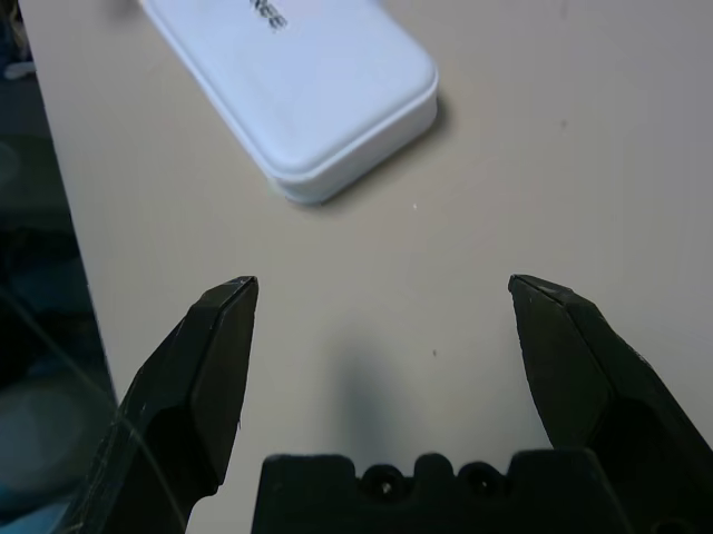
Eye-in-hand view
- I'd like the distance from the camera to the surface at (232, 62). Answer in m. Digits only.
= 0.198
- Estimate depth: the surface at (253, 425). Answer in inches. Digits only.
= 6.8
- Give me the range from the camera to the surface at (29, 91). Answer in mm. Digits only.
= 1230
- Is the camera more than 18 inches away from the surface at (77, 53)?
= no
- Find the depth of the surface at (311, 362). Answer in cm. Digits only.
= 17.8
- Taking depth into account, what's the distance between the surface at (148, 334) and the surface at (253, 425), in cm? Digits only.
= 6.1
